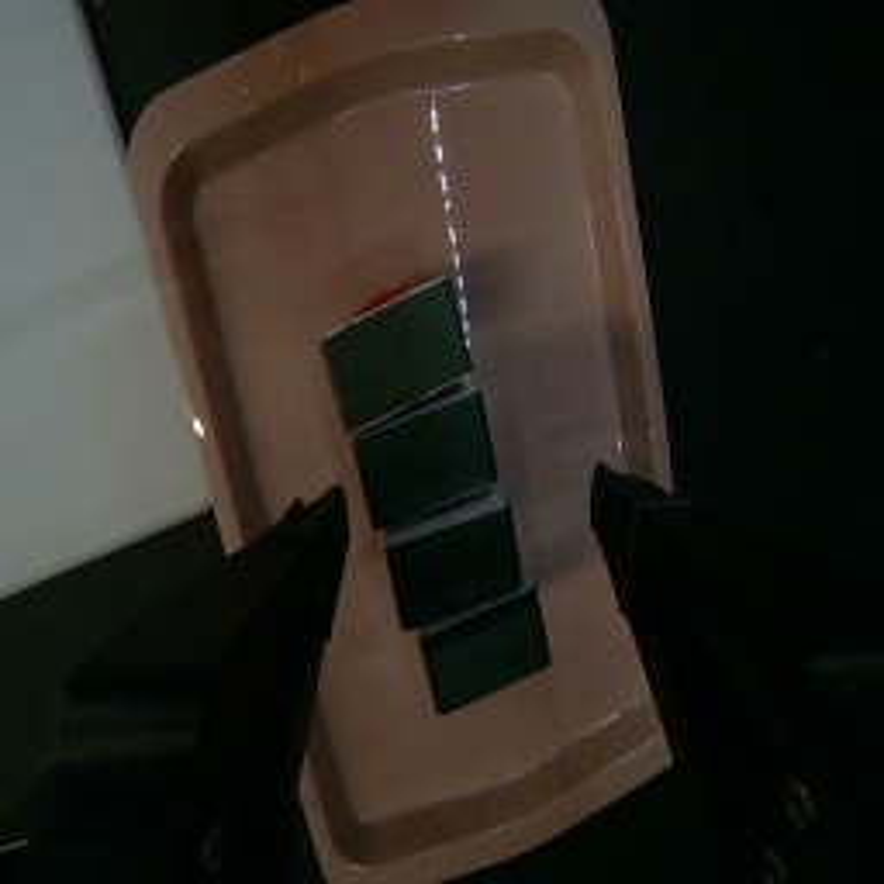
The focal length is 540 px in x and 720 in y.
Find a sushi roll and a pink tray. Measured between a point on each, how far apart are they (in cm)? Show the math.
Sushi roll: pixel (443, 492), depth ≈ 15.8 cm
Pink tray: pixel (257, 243), depth ≈ 17.0 cm
Offset in the image plane ≈ 8.3 cm
Depth offset = 17.0 - 15.8 = 1.2 cm
Straight-line distance = √(offset in the image plane² + depth offset²) = √(8.3² + 1.2²) = 8.4 cm
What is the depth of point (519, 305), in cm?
18.5
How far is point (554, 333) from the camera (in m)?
0.188
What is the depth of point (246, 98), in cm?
15.9
